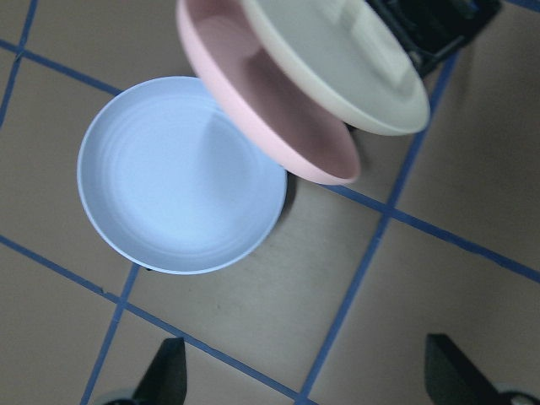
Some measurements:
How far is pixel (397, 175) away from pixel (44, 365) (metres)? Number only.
0.505

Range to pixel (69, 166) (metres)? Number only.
0.482

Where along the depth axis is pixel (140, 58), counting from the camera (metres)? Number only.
0.455

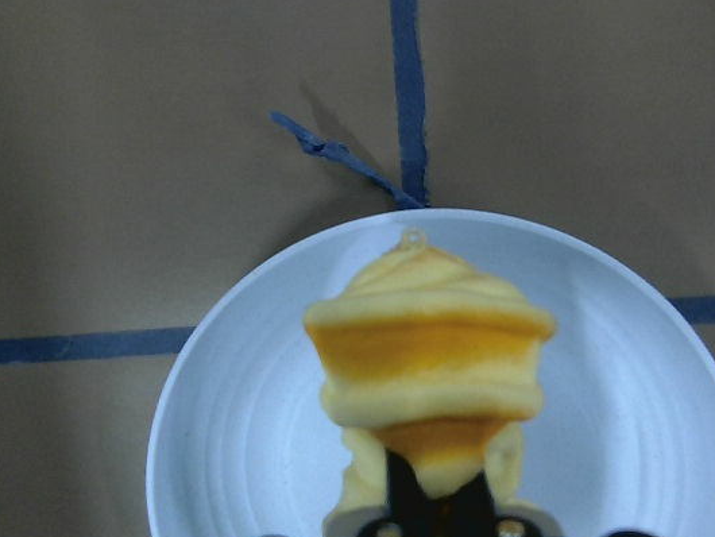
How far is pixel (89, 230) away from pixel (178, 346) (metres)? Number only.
0.055

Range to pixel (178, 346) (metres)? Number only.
0.244

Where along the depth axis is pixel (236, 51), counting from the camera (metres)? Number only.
0.221

